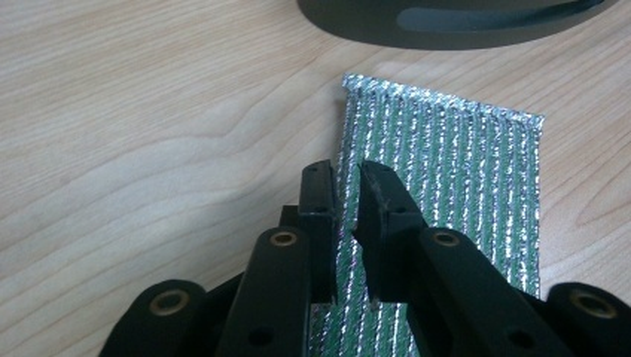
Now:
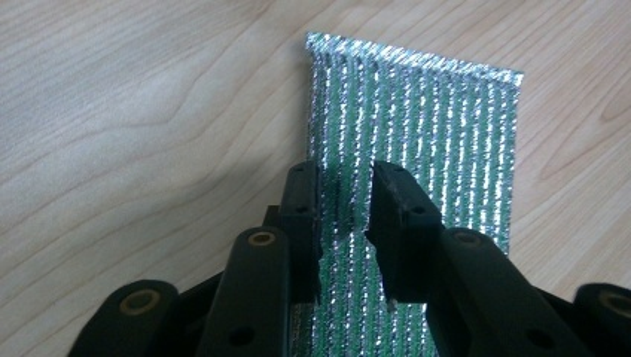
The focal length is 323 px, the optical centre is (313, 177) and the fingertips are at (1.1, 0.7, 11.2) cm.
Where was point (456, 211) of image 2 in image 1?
[477, 238]
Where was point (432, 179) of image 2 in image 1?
[452, 200]
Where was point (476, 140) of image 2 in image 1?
[498, 168]
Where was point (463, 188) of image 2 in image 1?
[485, 212]
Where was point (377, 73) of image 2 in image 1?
[402, 105]
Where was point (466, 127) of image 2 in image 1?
[486, 156]
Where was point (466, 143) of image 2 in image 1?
[487, 170]
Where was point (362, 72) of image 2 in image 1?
[388, 103]
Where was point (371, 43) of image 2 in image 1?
[398, 84]
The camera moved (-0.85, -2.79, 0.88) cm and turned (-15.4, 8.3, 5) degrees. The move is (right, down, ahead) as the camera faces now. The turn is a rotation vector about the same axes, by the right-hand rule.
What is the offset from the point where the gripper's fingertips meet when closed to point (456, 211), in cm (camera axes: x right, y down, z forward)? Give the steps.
In image 1: (477, 238)
Lens distortion: small
Without the rotation = (477, 238) rotated by (15.4, -8.3, -5) degrees = (421, 138)
Shift in y = 138 - 211 = -73 px
Pixels from centre = 138 - 177 = -39 px
Depth = (focal length * move down - pixels from centre * move ahead) / shift = (323 * (-2.79) - (-39) * 0.88) / (-73) = (-901.17 - (-34.32)) / (-73) = -866.85 / (-73) = 11.9 cm
Right of the camera = (x - centre x) * depth / focal length = (456 - 313) * 11.9 / 323 = 5.3 cm
Down from the camera = (y - centre y) * depth / focal length = (211 - 177) * 11.9 / 323 = 1.3 cm
Offset = (right, down, depth) - fingertips = (5.3, 1.3, 11.9) - (1.1, 0.7, 11.2) = (4.2, 0.6, 0.7) cm
Between the fingers? maybe
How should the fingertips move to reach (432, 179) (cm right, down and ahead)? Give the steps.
In image 1: (452, 200)
Lens distortion: small
Without the rotation = (452, 200) rotated by (15.4, -8.3, -5) degrees = (399, 103)
Shift in y = 103 - 179 = -76 px
Pixels from centre = 103 - 177 = -74 px
Depth = (focal length * move down - pixels from centre * move ahead) / shift = (323 * (-2.79) - (-74) * 0.88) / (-76) = (-901.17 - (-65.12)) / (-76) = -836.05 / (-76) = 11.0 cm
Right of the camera = (x - centre x) * depth / focal length = (432 - 313) * 11.0 / 323 = 4.1 cm
Down from the camera = (y - centre y) * depth / focal length = (179 - 177) * 11.0 / 323 = 0.1 cm
Offset = (right, down, depth) - fingertips = (4.1, 0.1, 11.0) - (1.1, 0.7, 11.2) = (3.0, -0.6, -0.2) cm
Between the fingers? maybe
